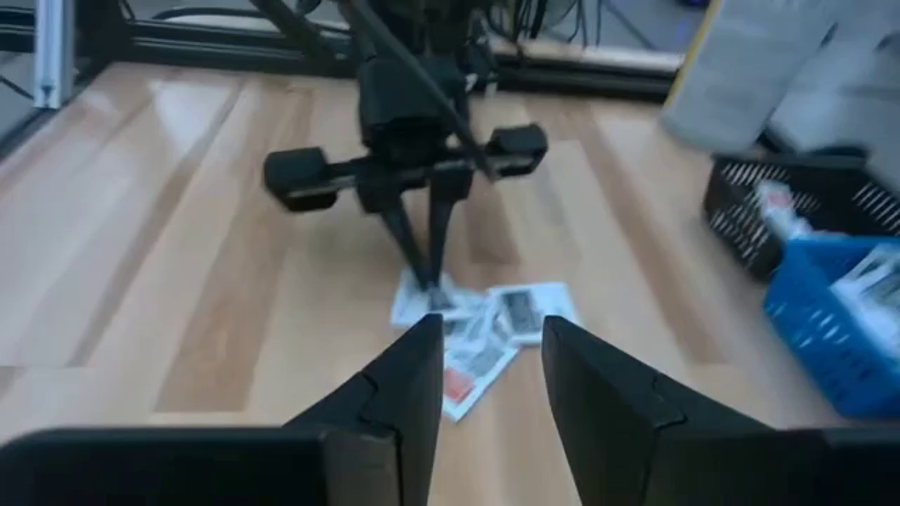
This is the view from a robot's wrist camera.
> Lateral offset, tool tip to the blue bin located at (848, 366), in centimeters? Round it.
right by 22
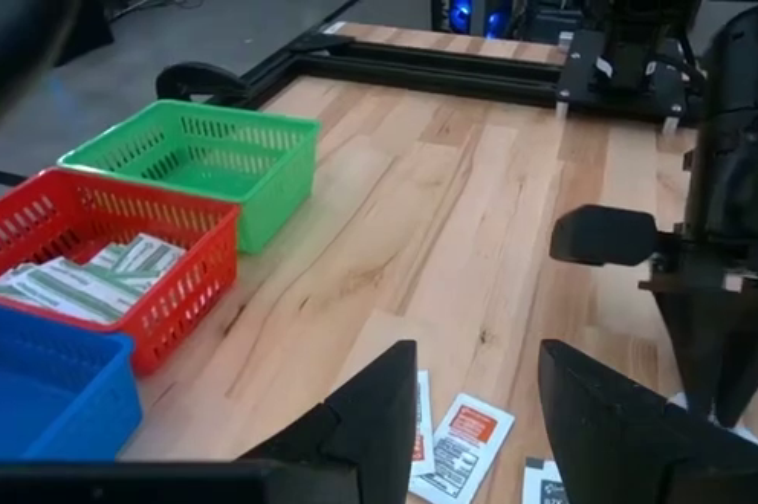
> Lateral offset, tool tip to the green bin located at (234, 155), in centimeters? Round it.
left by 18
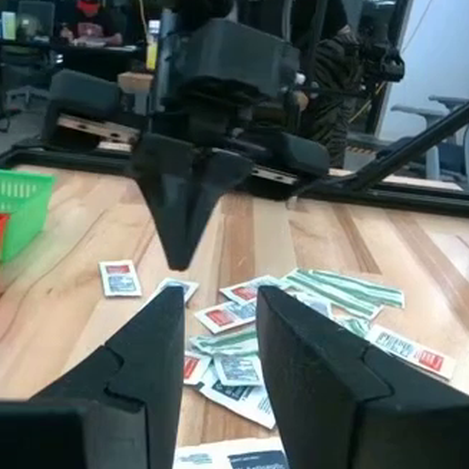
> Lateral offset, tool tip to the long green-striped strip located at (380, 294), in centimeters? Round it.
right by 18
